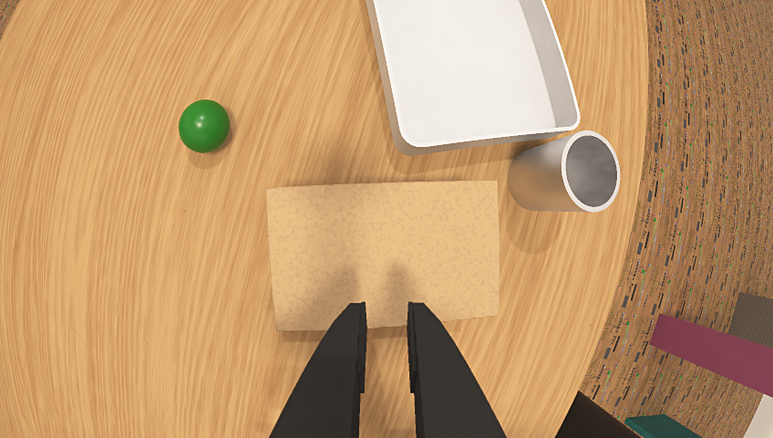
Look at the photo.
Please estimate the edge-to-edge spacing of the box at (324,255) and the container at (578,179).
About 1.5 in.
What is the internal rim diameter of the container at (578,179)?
About 1.8 in.
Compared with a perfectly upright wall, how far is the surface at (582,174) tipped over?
About 0 deg.
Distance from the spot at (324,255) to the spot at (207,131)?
About 4.7 in.
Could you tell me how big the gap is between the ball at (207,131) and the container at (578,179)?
About 8.5 in.
